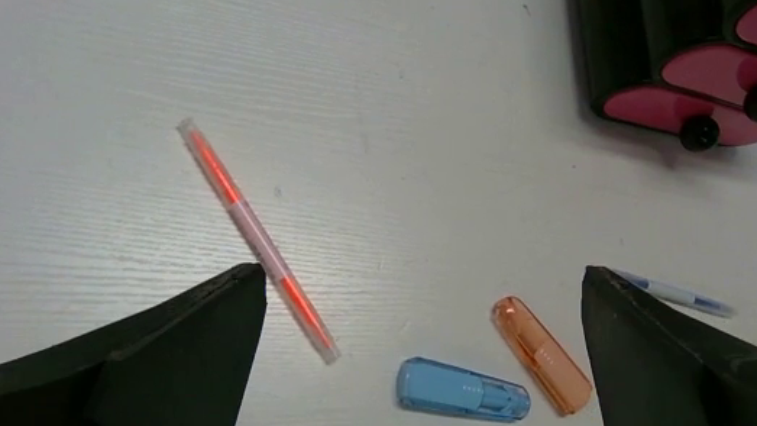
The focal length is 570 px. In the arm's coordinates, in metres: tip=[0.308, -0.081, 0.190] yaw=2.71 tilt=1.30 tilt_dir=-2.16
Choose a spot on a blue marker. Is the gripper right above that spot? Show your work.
Blue marker: at (430, 386)
Where the gripper would land: (270, 356)
Error right in the image ≈ 0.087 m
Error up in the image ≈ -0.012 m
Image right, in the arm's axes = (cos(yaw), sin(yaw)) = (cos(2.71), sin(2.71)) = (-0.908, 0.418)
Image up, in the arm's axes = (-sin(yaw), cos(yaw)) = (-0.418, -0.908)
Move = error right × image right + error up × image up = 0.087 × (-0.908, 0.418) + (-0.012) × (-0.418, -0.908) = (-0.074, 0.047) m
Target = tip + move = (0.308, -0.081) + (-0.074, 0.047) = (0.234, -0.034) m
Distance to move = √((-0.074)² + 0.047²) = 0.088 m
Lined up (within 0.02 m)? 0.088 ≥ 0.02, so no
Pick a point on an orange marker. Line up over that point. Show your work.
Orange marker: at (230, 197)
Where the gripper would land: (270, 356)
Error right in the image ≈ -0.031 m
Error up in the image ≈ 0.082 m
Image right, in the arm's axes = (cos(yaw), sin(yaw)) = (cos(2.71), sin(2.71)) = (-0.908, 0.418)
Image up, in the arm's axes = (-sin(yaw), cos(yaw)) = (-0.418, -0.908)
Move = error right × image right + error up × image up = -0.031 × (-0.908, 0.418) + 0.082 × (-0.418, -0.908) = (-0.006, -0.087) m
Target = tip + move = (0.308, -0.081) + (-0.006, -0.087) = (0.302, -0.168) m
Distance to move = √((-0.006)² + (-0.087)²) = 0.087 m
Lined up before moving (within 0.02 m)? 0.087 ≥ 0.02, so no
